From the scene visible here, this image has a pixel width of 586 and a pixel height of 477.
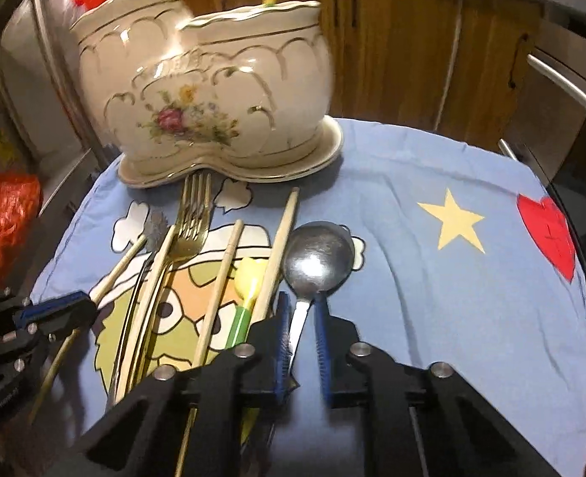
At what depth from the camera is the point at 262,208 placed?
0.556 ft

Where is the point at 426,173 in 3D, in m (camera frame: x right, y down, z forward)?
(0.101, -0.050, 0.175)

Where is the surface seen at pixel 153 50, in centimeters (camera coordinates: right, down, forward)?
(-7.9, -10.4, 10.1)

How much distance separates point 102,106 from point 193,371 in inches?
6.13

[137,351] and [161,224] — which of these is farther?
[161,224]

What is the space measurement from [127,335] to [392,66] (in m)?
1.043

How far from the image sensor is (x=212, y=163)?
0.540 ft

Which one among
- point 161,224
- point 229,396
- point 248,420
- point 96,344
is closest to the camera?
point 229,396

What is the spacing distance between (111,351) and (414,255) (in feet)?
0.617

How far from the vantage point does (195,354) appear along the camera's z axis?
113 millimetres

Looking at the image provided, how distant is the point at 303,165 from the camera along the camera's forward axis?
157 millimetres

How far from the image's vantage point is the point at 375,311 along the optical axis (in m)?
0.123

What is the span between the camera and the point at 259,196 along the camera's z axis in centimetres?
17.5

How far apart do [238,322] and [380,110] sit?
1055 mm

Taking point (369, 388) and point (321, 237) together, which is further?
point (321, 237)

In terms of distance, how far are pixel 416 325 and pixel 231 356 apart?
91 millimetres

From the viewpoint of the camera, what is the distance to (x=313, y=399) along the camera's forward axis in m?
0.100

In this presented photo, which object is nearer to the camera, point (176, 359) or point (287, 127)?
point (176, 359)

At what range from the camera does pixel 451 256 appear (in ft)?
0.443

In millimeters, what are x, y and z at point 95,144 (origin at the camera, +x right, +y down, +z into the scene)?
(-381, -179, 366)

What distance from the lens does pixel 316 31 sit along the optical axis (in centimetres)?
10.7

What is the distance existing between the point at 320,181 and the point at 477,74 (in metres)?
0.749

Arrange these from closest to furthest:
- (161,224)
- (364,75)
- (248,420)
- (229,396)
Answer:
(229,396), (248,420), (161,224), (364,75)
